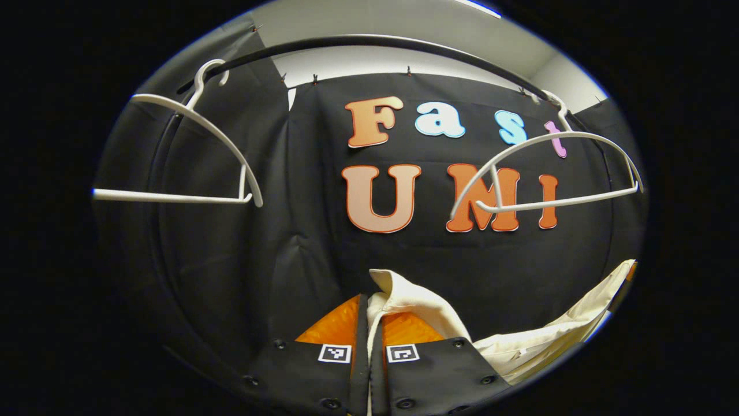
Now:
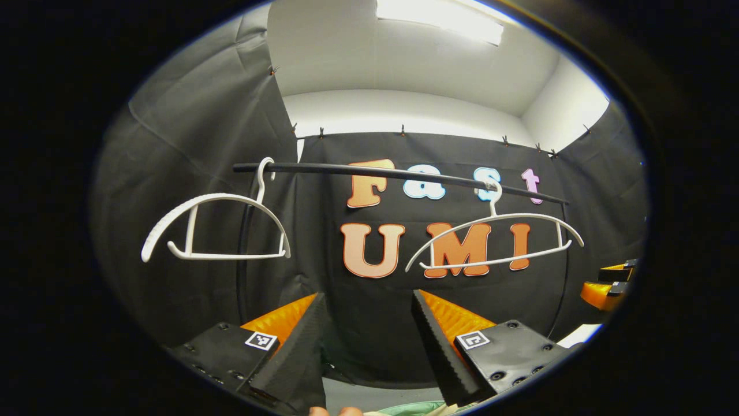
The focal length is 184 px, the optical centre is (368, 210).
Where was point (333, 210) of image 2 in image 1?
[332, 154]
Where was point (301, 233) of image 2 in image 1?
[295, 185]
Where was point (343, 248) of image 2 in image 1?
[346, 197]
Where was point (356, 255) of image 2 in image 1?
[362, 204]
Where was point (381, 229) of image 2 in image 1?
[391, 170]
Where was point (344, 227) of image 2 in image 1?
[346, 172]
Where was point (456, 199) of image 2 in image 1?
[478, 138]
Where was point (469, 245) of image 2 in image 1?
[497, 193]
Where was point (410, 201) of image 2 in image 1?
[424, 139]
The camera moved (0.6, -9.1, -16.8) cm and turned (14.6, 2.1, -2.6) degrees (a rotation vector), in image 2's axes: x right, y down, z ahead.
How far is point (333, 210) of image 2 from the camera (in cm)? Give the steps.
Same point in image 1: (332, 154)
Lens distortion: too large to triangulate
Depth ≈ 103.5 cm
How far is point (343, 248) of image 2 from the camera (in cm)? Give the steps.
Same point in image 1: (346, 197)
Lens distortion: small
Without the rotation = (346, 197) rotated by (-14.6, -2.1, 2.6) degrees = (338, 243)
Disparity in x = 338 - 343 = -5 px, too small to triangulate
Depth ≈ 96.0 cm
